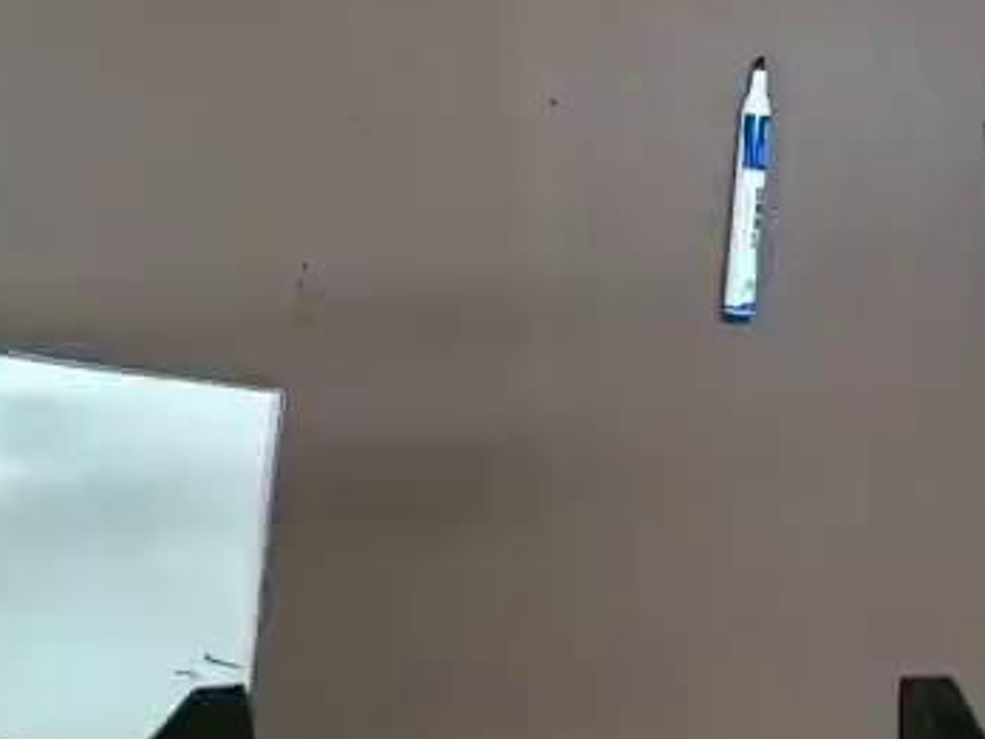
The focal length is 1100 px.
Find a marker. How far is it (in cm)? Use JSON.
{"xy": [751, 120], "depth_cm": 56.6}
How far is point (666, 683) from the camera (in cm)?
60.1
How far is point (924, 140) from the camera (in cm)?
57.7
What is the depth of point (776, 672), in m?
0.603
